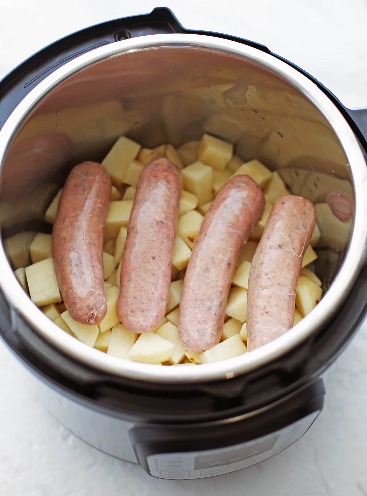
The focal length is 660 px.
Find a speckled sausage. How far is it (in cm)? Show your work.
Pixel: (217, 262)
Opposite edges: (190, 349), (245, 175)
Span in pixels = √((245 - 190)² + (349 - 175)²) = 182 px
True span ≈ 12.2 cm
Distance from the camera = focal length × true span / span in pixels = 660 × 12.2 / 182 = 44.2 cm
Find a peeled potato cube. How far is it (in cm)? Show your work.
Pixel: (120, 159)
Opposite edges: (112, 183), (129, 139)
Span in pixels = √((129 - 112)² + (183 - 139)²) = 47 px
True span ≈ 3.6 cm
Distance from the camera = focal length × true span / span in pixels = 660 × 3.6 / 47 = 50.6 cm
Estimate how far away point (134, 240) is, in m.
0.446
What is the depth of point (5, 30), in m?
0.565
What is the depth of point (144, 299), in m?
0.431
